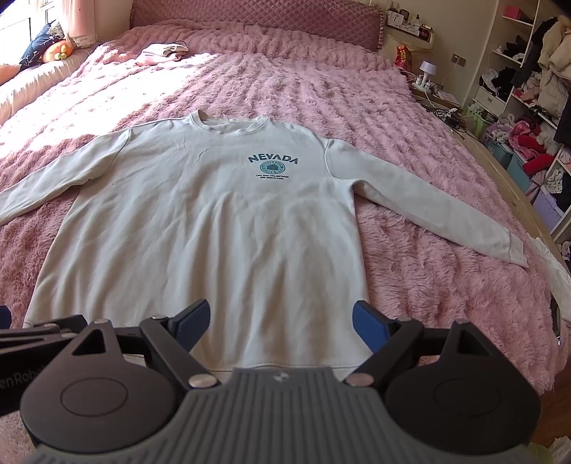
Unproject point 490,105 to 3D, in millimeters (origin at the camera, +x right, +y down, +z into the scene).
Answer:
(2027, -1300, 1762)

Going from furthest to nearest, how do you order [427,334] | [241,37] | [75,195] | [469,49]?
[469,49] → [241,37] → [75,195] → [427,334]

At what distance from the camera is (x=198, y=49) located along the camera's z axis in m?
1.312

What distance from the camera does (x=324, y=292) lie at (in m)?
0.340

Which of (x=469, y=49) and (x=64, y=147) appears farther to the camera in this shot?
(x=469, y=49)

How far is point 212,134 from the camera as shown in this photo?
1.833 feet

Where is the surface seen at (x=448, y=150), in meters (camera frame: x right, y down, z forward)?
(0.541, -0.291, 0.717)

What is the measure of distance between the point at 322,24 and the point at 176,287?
2113mm

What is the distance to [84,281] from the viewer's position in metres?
0.284

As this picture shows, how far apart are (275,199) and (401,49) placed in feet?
6.379

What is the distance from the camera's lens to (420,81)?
4.272 ft

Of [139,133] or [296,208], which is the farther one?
[139,133]

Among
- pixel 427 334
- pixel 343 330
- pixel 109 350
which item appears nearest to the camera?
pixel 109 350

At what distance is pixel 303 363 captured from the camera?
279 mm

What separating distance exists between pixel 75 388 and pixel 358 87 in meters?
1.331

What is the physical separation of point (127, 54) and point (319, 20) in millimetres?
1379

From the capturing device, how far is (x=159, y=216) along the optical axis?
1.239 feet

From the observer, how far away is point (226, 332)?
0.944 ft

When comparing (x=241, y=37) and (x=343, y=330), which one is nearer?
(x=343, y=330)

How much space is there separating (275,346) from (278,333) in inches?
0.62

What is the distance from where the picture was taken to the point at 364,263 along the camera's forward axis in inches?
14.79

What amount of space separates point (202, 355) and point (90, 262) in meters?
0.206

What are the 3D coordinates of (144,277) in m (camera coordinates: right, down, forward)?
(-0.176, 0.048, 0.309)
